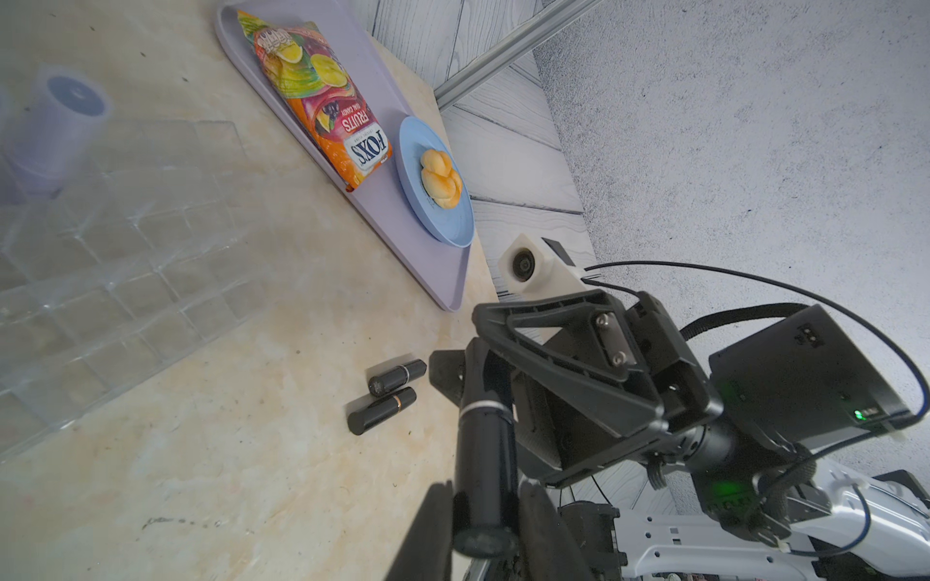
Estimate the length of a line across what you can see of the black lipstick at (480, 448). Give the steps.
Real size ≈ 1.9 cm
Edges: (457, 448), (516, 450)
Size in the image = √((516 − 457)² + (450 − 448)²) = 59 px
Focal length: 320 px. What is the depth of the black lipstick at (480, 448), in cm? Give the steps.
Distance from the camera = focal length × real size / size in the image = 320 × 1.9 / 59 = 10.3 cm
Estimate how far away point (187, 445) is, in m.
0.187
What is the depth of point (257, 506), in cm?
20.9
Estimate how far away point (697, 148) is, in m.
0.606
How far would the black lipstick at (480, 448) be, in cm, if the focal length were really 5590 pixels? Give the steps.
Distance from the camera = focal length × real size / size in the image = 5590 × 1.9 / 59 = 180.0 cm
